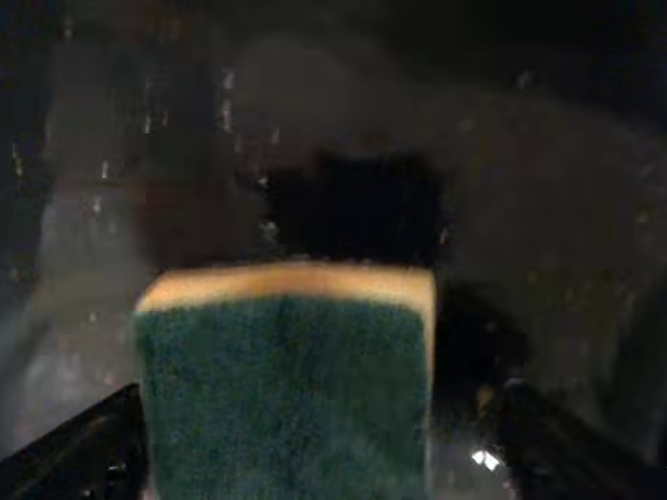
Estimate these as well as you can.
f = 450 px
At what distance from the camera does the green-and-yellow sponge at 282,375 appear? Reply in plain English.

It's 3.1 in away.

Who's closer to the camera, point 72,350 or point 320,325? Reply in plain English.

Point 320,325 is in front.

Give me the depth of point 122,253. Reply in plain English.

It's roughly 4.1 in from the lens.

